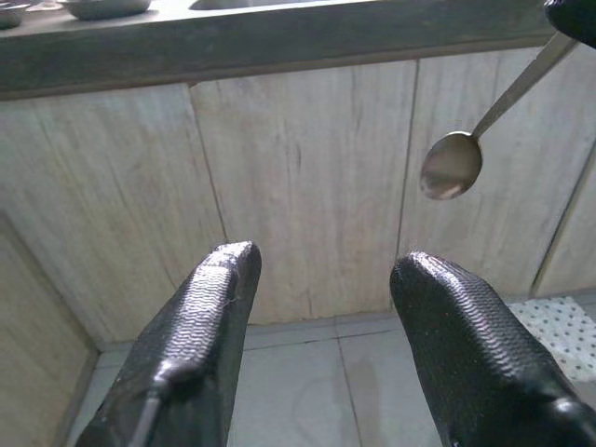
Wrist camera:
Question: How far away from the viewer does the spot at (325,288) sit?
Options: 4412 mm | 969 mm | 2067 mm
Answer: 969 mm

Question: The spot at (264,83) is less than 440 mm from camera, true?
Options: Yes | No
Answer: No

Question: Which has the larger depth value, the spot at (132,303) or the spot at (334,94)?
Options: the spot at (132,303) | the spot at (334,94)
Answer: the spot at (132,303)

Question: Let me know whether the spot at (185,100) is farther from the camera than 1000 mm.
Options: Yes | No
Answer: No

